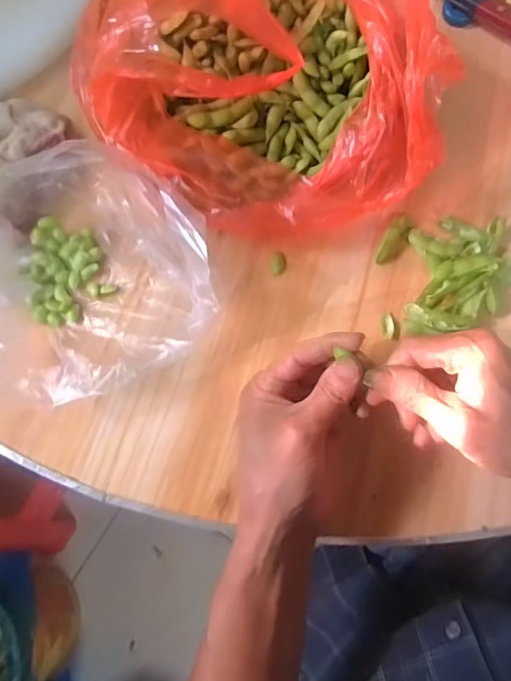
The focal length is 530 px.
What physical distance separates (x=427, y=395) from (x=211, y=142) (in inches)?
10.46

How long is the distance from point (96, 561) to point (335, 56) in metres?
1.014

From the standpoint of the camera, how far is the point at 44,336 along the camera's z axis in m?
0.469

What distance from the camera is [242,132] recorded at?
0.440 m

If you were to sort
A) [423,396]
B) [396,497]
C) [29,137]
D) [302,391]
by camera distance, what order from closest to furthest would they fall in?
[423,396] < [302,391] < [396,497] < [29,137]

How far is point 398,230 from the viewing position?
44.5 centimetres

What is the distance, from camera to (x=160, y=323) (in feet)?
1.517

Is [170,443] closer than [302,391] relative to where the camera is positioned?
No

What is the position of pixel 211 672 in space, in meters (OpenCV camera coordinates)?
(-0.021, 0.190, 0.368)

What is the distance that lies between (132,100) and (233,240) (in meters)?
0.141

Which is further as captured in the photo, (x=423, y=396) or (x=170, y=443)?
(x=170, y=443)

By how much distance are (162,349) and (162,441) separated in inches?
2.83

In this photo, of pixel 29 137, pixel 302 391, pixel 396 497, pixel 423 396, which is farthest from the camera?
pixel 29 137

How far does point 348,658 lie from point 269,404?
24.9 cm

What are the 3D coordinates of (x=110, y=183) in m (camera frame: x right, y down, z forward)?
(-0.114, -0.131, 0.426)

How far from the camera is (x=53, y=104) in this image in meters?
0.510

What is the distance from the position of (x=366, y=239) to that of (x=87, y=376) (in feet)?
0.818

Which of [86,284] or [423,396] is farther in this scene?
[86,284]

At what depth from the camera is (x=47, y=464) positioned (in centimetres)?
45.7

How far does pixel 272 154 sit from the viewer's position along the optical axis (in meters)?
0.450

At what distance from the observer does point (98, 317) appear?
18.50 inches

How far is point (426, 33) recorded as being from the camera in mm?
344

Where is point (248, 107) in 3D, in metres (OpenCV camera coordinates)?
(-0.005, -0.207, 0.435)
